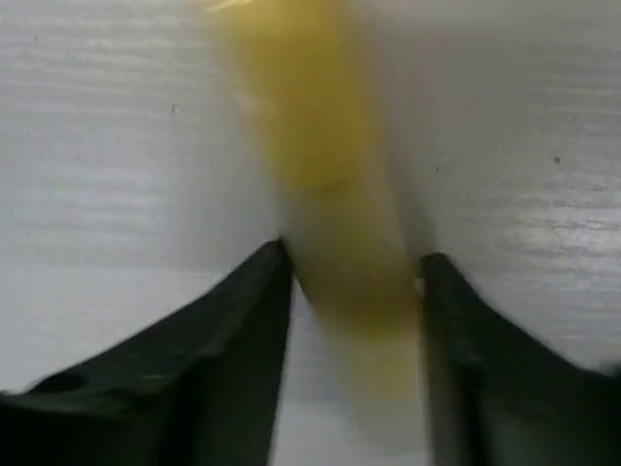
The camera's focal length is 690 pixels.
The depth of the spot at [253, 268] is 0.129 m.
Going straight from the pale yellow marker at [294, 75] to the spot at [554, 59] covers 0.051 m.
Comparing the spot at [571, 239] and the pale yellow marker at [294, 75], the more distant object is the spot at [571, 239].
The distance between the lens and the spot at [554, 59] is 0.128 m.
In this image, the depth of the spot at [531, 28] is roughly 0.126 m.
